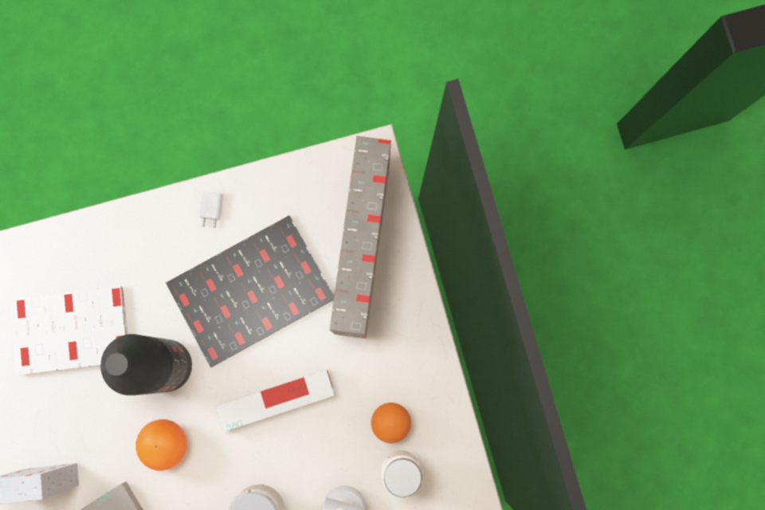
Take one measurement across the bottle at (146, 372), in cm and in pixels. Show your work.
Physical size ≈ 8.2 cm
Edge pixels: (146, 335), (146, 394)
Size in pixels = 394 - 335 = 59 px
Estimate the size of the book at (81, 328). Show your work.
Physical size ≈ 18.7 cm
Edge pixels: (13, 337), (126, 323)
Size in pixels = sqrt((126 - 13)^2 + (337 - 323)^2) = 114 px
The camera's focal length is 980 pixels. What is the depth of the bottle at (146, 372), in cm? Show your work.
Distance = focal length * physical size / size in pixels = 980 * 8.2 / 59 = 136.2 cm
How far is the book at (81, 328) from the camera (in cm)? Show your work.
Distance = focal length * physical size / size in pixels = 980 * 18.7 / 114 = 160.8 cm
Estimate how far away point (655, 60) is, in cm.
265.0
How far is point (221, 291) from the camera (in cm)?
163.3
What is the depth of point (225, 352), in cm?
162.1
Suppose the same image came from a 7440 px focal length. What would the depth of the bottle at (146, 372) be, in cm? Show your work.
Distance = focal length * physical size / size in pixels = 7440 * 8.2 / 59 = 1034.0 cm
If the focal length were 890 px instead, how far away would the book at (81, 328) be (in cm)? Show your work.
Distance = focal length * physical size / size in pixels = 890 * 18.7 / 114 = 146.0 cm
